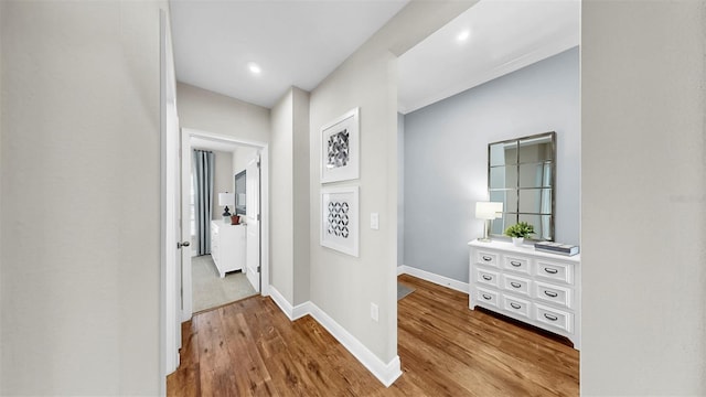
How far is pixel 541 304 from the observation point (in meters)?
2.03

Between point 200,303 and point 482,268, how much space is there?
3234 millimetres

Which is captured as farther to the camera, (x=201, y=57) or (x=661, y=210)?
(x=201, y=57)

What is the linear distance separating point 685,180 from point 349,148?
1624 millimetres

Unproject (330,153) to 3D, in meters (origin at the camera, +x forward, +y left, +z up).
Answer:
(2.11, 0.21, 0.42)

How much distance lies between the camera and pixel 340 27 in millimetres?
1582

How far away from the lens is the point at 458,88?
9.52 feet

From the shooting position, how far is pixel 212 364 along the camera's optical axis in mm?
1674

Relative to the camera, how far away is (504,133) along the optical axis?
2582mm

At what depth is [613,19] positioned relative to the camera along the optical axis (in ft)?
1.99

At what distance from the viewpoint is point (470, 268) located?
2.50 m

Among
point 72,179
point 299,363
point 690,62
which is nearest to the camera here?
point 72,179

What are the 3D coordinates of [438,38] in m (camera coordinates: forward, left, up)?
(2.01, -0.77, 1.45)

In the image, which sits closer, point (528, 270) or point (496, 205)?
point (528, 270)

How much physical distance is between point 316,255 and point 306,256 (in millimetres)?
141

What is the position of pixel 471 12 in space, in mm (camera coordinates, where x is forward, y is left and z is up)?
(1726, -920, 1442)

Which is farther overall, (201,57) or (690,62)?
(201,57)

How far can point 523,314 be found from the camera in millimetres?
2115

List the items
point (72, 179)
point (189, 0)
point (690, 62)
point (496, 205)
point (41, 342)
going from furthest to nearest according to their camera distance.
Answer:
point (496, 205), point (189, 0), point (690, 62), point (72, 179), point (41, 342)

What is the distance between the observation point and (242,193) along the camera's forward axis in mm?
4129

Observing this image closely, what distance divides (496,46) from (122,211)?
2928 millimetres

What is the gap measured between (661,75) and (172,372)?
9.04ft

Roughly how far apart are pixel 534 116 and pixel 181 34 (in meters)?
3.27
